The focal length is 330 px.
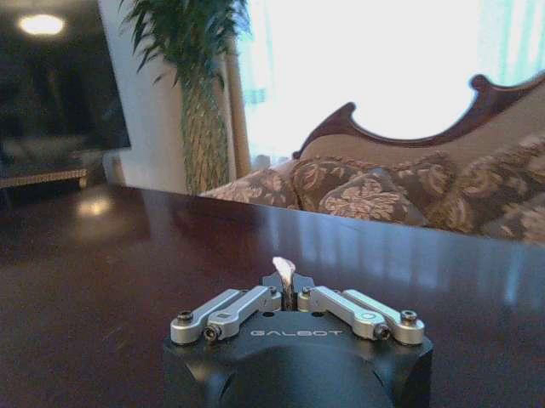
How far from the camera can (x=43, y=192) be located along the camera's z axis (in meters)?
2.14

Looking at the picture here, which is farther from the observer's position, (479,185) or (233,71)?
(233,71)

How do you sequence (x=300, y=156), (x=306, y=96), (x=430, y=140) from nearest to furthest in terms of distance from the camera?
(x=430, y=140) → (x=300, y=156) → (x=306, y=96)

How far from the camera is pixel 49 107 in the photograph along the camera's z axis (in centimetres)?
206.8

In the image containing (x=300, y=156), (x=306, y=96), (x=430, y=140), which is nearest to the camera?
(x=430, y=140)

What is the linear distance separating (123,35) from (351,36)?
164.2 centimetres

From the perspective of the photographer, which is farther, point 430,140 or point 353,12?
point 353,12

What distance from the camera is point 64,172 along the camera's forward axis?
216.6 cm

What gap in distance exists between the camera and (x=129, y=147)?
2338 mm

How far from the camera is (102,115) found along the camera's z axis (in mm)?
2211

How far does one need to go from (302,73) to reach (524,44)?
1287 millimetres

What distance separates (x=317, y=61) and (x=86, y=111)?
1586mm

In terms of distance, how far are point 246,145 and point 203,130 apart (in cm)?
78.4

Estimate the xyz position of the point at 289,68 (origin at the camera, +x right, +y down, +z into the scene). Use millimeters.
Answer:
(149, -1022, 2456)

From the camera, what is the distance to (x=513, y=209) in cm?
108.8

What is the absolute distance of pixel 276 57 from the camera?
2.50 m

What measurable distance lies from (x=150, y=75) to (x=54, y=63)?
75.0 centimetres

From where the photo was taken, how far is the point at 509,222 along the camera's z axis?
1.04 meters

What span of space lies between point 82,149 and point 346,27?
190.8cm

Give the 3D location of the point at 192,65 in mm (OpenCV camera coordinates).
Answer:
(-454, -837, 1959)

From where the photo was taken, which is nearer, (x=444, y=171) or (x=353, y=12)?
(x=444, y=171)

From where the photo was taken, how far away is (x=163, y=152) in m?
2.86

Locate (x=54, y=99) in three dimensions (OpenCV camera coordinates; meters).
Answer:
(-1.347, -0.670, 2.070)
